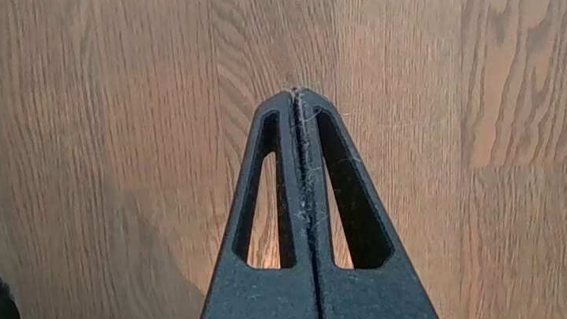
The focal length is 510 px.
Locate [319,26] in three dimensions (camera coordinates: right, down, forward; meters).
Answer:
(0.035, -0.133, 0.508)

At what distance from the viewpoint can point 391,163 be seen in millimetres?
541

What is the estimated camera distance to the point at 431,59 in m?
0.517

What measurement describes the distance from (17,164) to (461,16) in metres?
0.489

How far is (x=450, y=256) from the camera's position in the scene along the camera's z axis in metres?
0.566

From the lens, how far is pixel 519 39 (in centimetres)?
51.6

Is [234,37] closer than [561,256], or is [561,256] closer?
[234,37]

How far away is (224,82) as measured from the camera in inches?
20.45

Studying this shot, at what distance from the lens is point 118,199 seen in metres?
0.548

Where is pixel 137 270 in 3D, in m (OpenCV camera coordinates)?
(-0.165, 0.124, 0.568)

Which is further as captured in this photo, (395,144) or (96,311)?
(96,311)

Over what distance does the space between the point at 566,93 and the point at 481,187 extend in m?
0.128

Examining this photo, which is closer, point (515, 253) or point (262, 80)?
point (262, 80)

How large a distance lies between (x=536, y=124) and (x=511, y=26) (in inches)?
4.13

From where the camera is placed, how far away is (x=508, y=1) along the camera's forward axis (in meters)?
0.506

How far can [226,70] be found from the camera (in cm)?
51.7

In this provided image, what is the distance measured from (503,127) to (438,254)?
0.494 feet

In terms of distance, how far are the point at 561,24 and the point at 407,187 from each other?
0.731ft

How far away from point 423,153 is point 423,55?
10.1cm

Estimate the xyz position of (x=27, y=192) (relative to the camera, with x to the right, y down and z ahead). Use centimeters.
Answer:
(-28.2, 3.7, 54.4)

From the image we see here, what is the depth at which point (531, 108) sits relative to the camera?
1.747 ft
